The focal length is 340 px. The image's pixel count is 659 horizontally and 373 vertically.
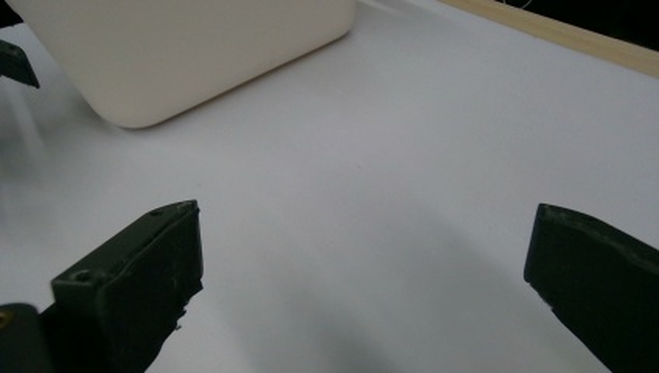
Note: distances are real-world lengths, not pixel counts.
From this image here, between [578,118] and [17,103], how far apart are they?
1.470 feet

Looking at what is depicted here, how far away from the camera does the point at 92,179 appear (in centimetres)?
22.8

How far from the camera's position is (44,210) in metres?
0.213

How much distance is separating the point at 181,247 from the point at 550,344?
163mm

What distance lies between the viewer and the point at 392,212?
20.0 centimetres

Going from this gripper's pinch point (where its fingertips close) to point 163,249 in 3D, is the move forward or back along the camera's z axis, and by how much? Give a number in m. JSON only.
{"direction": "back", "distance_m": 0.040}

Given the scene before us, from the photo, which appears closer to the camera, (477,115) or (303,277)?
(303,277)

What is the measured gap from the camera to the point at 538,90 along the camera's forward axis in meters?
0.266

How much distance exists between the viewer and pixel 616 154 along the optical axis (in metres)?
0.219

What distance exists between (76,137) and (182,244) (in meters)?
0.242

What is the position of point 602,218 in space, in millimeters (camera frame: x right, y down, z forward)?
(155, 18, 190)

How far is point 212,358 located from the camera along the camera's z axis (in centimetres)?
15.5

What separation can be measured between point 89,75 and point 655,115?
38.5 centimetres

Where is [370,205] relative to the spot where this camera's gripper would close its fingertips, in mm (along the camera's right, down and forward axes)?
(16, 5, 92)

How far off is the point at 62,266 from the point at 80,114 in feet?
0.475

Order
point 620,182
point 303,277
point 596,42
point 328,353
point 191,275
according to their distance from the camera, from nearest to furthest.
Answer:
point 191,275 → point 328,353 → point 303,277 → point 620,182 → point 596,42

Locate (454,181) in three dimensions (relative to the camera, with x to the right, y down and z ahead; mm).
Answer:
(79, -3, 213)

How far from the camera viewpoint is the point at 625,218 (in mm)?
189

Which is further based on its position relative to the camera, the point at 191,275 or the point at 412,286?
the point at 412,286

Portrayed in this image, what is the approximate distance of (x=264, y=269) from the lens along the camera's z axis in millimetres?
181

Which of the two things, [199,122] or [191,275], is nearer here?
[191,275]

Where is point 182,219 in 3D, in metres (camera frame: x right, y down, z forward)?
(-0.035, 0.008, 0.080)

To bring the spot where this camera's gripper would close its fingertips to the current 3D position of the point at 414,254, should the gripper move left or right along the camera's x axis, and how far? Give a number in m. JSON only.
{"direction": "right", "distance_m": 0.037}

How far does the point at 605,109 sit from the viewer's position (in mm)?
247

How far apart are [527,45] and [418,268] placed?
0.255 meters

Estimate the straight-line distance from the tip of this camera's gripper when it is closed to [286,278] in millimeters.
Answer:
83

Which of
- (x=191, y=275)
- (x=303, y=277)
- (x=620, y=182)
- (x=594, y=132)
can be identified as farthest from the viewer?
(x=594, y=132)
